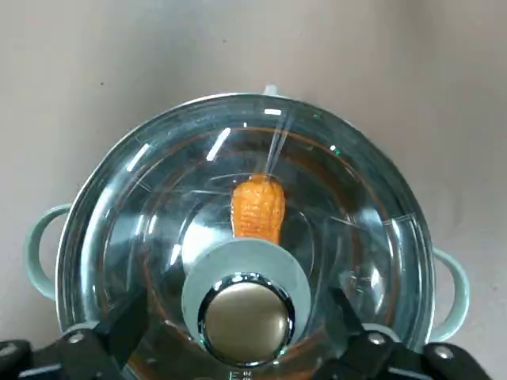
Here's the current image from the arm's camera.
Is the corn less than 20 cm from where the fingers end?
yes
How much left-right adjustment before the fingers are lined up with the lid knob? Answer in a sentence.
Laterally, the lid knob lies away from the gripper tips by 0.6 cm right.
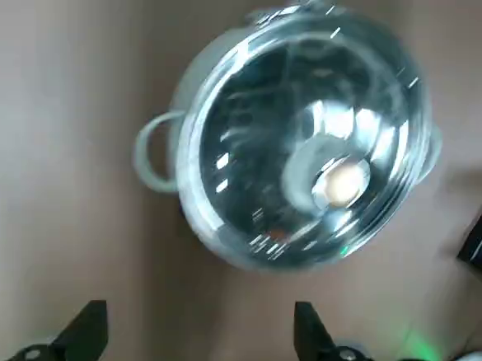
Is the pale knob at pixel 340,183 less than 7.8 cm from where the fingers end?
no
